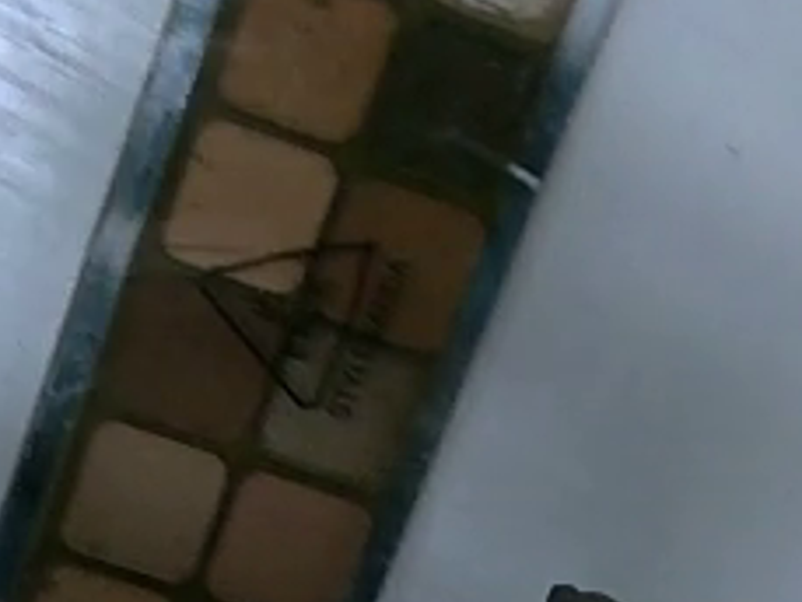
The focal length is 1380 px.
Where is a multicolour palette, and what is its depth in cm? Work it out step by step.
Pixel: (393, 8)
Endpoints: (102, 211), (471, 354)
Span in pixels = sqrt((471 - 102)^2 + (354 - 211)^2) = 396 px
True span: about 5.3 cm
Depth = focal length * true span / span in pixels = 1380 * 5.3 / 396 = 18.5 cm
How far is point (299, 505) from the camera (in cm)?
19.1
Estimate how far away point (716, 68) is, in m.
0.184
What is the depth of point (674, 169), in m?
0.187
